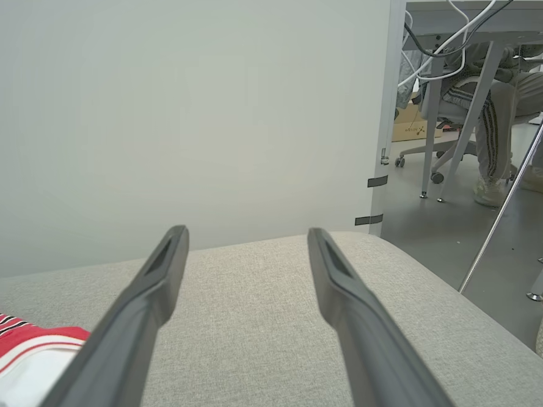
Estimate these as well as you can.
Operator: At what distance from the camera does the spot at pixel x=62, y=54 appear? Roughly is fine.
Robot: about 19 in
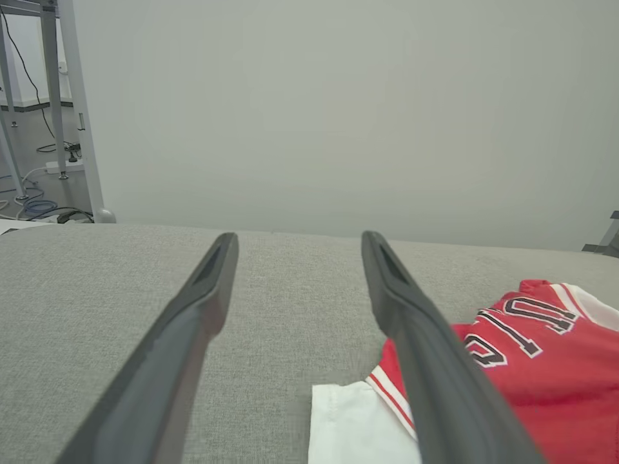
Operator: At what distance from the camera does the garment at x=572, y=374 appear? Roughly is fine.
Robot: about 10 in
